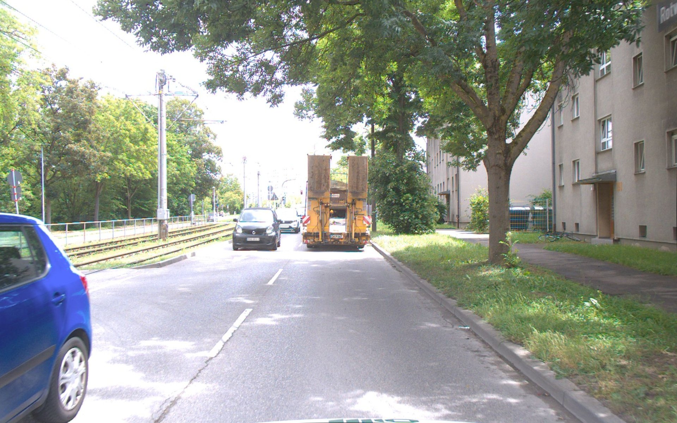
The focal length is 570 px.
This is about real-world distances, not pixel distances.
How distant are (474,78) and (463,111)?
16.0 m

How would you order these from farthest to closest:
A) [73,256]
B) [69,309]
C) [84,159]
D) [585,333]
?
[84,159]
[585,333]
[73,256]
[69,309]

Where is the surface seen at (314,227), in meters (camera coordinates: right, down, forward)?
(-1.08, 0.69, 20.82)

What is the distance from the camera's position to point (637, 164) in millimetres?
19318

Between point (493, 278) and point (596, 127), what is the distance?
48.5 feet

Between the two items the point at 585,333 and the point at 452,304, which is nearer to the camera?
the point at 585,333

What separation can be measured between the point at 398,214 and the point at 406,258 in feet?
45.9

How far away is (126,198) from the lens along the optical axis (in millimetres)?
68504

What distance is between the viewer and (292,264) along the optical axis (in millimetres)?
15823

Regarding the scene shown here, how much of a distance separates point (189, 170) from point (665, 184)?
64.0 meters

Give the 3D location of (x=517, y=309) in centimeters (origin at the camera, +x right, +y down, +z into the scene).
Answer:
(217, 121, 713)

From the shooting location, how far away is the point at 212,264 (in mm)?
15902

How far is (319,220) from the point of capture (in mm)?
20762

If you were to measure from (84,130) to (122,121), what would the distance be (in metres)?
7.64

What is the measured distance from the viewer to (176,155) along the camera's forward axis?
238ft

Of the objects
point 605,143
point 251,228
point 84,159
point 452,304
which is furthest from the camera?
point 84,159

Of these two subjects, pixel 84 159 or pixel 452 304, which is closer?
pixel 452 304

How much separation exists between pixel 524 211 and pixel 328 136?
11.5 meters

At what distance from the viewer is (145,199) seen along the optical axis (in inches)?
2662

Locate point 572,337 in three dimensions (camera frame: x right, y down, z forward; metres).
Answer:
(2.31, 1.25, 5.76)

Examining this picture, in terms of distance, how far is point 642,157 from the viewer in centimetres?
1930

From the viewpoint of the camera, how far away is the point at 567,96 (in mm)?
11482

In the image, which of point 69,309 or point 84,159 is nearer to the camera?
point 69,309
